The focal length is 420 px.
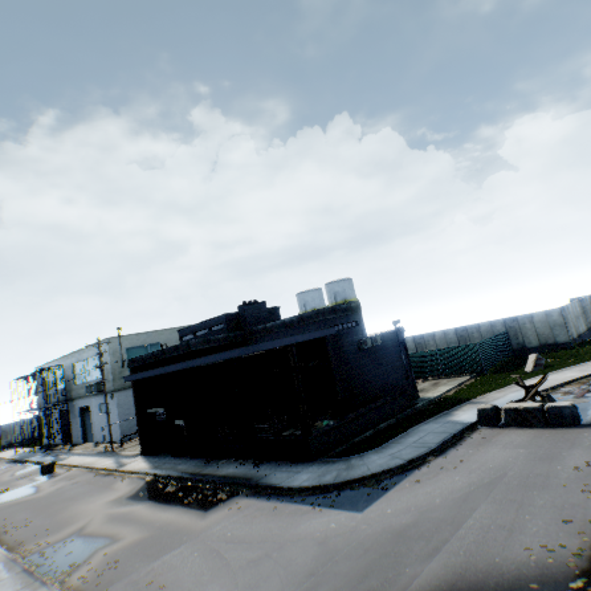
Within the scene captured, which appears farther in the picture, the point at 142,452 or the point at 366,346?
the point at 142,452

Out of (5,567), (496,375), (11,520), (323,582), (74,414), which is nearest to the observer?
(323,582)

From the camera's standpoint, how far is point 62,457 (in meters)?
43.8

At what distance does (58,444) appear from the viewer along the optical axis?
56.5m

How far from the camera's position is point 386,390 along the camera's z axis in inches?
1074

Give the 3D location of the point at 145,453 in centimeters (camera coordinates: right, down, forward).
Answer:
(-1082, 1155, 3384)

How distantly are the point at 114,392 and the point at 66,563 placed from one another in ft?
91.8

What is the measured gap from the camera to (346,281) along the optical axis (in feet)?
195

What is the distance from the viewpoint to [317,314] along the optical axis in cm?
2502

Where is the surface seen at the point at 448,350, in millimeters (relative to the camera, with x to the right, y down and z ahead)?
(12765, 4524, 34418)

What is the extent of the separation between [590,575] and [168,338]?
144ft

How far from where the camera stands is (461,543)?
11.0 meters

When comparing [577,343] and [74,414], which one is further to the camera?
[74,414]

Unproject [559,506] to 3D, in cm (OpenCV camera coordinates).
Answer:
(716, 567, 1134)

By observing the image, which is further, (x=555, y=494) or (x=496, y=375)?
(x=496, y=375)

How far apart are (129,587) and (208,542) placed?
255cm

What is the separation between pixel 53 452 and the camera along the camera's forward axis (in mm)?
49731

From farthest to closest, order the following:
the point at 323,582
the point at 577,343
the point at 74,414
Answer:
the point at 74,414
the point at 577,343
the point at 323,582

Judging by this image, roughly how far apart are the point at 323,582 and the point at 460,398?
18.0 metres

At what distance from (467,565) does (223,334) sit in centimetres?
2157

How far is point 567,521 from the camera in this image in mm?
10574

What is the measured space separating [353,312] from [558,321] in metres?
19.5

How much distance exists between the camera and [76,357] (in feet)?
166
